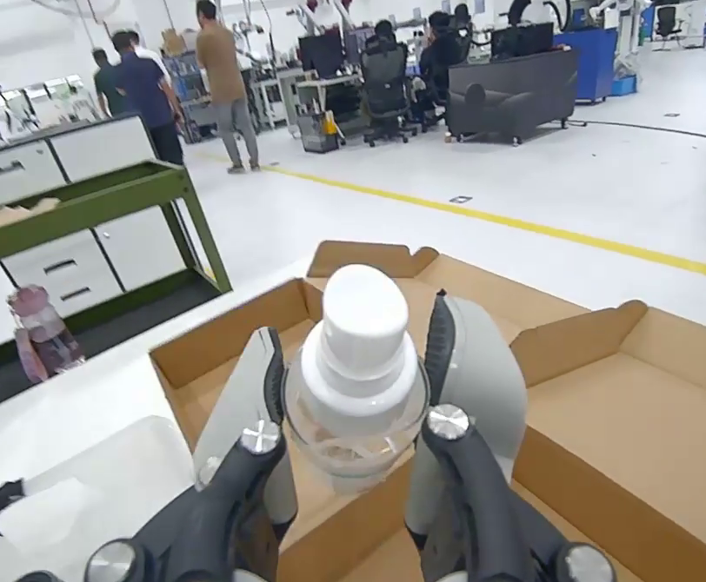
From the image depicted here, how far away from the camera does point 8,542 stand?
11.90 inches

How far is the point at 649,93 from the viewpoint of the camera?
481.7cm

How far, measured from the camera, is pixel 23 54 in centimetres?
534.4

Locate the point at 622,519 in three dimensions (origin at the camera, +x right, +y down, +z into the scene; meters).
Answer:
(0.174, 0.148, 0.243)

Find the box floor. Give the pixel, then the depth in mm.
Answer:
[696, 444], 288 mm

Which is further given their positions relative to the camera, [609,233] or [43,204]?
[609,233]

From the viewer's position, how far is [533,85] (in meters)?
3.462

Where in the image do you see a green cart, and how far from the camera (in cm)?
[26, 235], 73.6 cm

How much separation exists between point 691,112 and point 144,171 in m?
4.817

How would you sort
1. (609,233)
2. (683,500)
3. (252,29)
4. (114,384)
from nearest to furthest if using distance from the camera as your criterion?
(683,500), (114,384), (609,233), (252,29)

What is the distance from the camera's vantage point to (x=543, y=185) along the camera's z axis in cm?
266.1

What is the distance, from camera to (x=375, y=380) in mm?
95

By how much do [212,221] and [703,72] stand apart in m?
6.614

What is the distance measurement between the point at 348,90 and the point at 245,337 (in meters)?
4.825

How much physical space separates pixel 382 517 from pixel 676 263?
1.859 m

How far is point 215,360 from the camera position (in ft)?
1.770

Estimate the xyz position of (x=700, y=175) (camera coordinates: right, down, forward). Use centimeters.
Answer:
(208.7, -71.1, 242.3)

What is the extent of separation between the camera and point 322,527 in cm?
26.4

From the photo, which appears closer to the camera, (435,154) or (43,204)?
(43,204)
